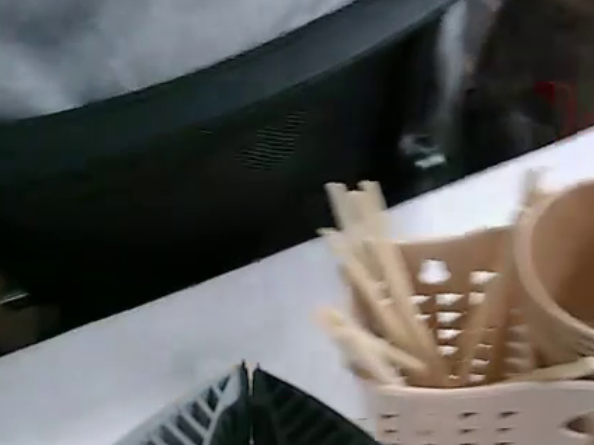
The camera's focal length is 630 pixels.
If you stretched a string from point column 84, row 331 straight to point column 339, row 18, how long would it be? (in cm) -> roughly 29.6 centimeters
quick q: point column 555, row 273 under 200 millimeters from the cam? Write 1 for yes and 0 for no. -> 0
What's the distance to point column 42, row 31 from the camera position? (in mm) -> 405 millimeters from the camera.
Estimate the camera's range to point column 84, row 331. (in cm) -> Approximately 48.5 centimeters.
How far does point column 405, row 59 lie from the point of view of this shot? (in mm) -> The camera is 520 millimeters from point column 405, row 59.
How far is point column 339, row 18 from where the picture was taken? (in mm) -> Looks like 398 millimeters.
